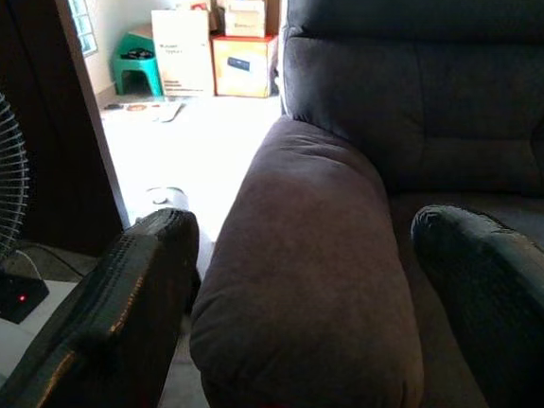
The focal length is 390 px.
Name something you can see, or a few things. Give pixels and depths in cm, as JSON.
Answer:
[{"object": "armrest", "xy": [307, 272], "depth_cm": 42.8}]

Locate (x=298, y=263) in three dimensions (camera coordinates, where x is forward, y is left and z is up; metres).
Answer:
(0.437, -0.030, -0.067)

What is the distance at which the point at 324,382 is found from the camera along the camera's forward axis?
0.377m

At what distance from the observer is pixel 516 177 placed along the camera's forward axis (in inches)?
31.21

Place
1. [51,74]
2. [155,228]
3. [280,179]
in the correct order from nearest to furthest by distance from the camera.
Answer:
[155,228] < [280,179] < [51,74]

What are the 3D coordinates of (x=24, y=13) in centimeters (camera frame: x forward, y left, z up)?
(86.5, 56.0, 43.0)

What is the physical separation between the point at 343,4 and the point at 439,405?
0.685 metres

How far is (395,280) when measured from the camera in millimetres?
490

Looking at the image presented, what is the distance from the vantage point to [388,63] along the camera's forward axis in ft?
2.458

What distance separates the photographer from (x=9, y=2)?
0.859 m

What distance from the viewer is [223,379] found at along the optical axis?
396 millimetres

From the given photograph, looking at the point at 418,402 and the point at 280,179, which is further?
the point at 280,179

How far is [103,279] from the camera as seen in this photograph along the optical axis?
6.6 centimetres

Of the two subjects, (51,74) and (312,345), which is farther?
(51,74)

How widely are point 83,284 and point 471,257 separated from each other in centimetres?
7.2

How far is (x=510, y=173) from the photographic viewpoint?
0.790 m

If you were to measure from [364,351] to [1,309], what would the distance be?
615 mm

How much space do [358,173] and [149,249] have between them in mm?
652
